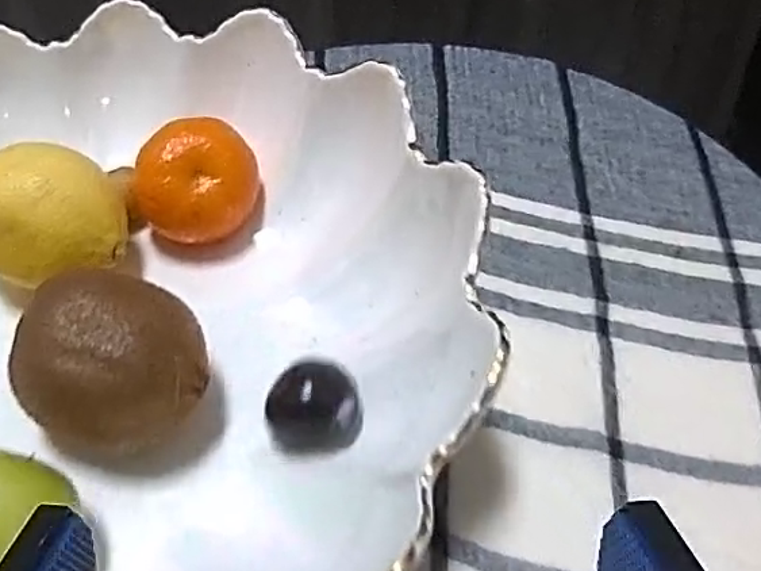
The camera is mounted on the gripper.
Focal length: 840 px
Hey, the place where the yellow fruit at (x=43, y=210) is: how would the white scalloped bowl at (x=238, y=552) have to move to get there, in the camera's left/right, up/down and forward/back? I need it in m.
Answer: 0.072 meters to the left; 0.106 meters up; 0.032 meters forward.
To get to the yellow fruit at (x=43, y=210) in this view, which way must the orange at (x=193, y=186) slide, left or right?
Answer: Left.
Toward the orange at (x=193, y=186), does the white scalloped bowl at (x=238, y=552) need to move up or down in the image?
Answer: Up.
Assess: is the orange at (x=193, y=186) narrow enough for a finger spread of 0.022 meters? Return a boolean.
Answer: False
